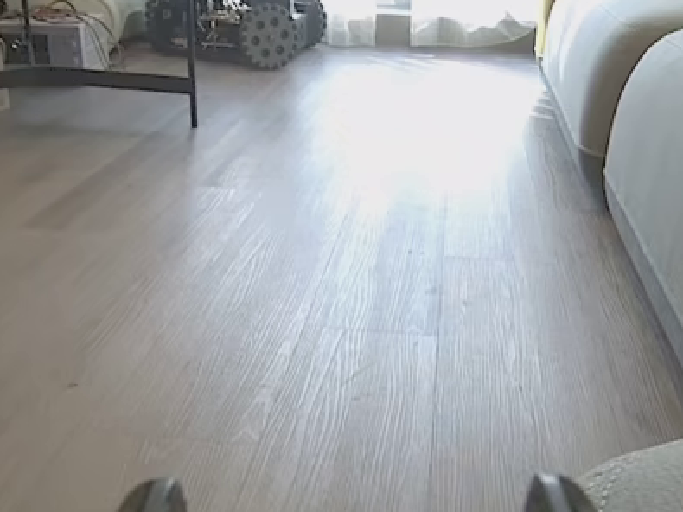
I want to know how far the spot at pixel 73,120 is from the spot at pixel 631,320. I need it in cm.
roughly 163.3 centimeters
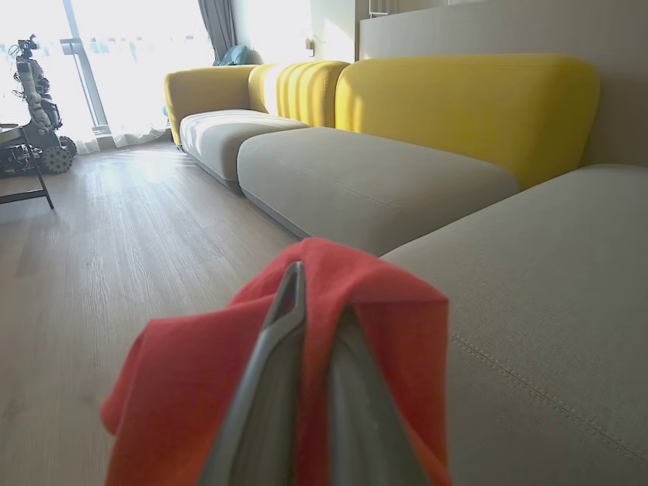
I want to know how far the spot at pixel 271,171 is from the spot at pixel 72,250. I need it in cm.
roughly 94.6 centimeters
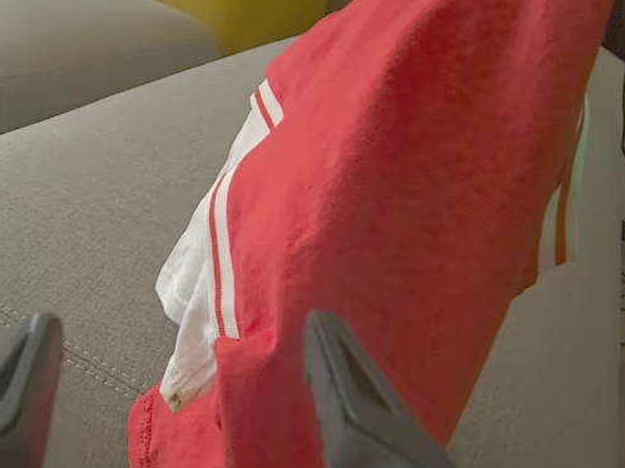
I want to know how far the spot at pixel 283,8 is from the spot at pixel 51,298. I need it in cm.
roughly 91.2 centimeters
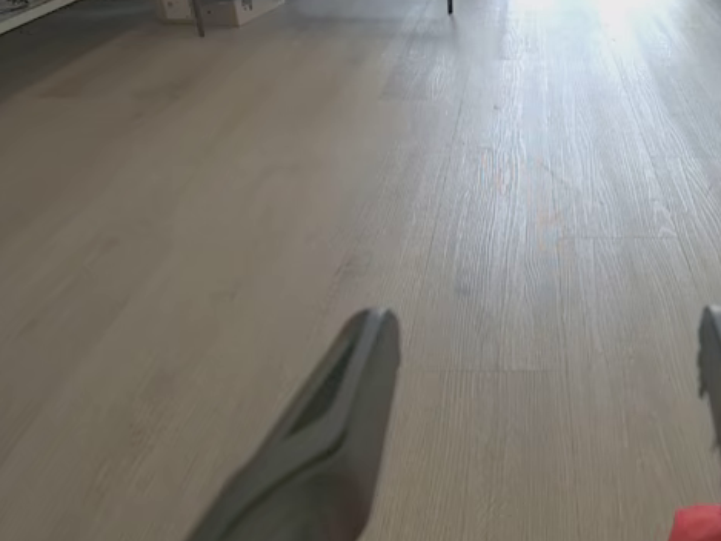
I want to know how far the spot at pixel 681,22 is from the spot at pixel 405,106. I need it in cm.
roughly 102.8 centimeters
